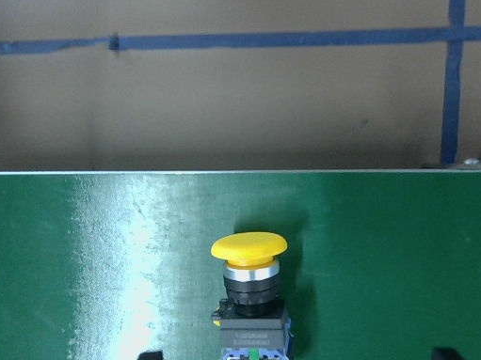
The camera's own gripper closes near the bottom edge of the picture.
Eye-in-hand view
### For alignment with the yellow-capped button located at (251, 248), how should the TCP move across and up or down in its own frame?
Left: 0.7in and up: 1.1in.

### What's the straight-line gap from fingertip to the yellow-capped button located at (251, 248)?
About 2.8in.

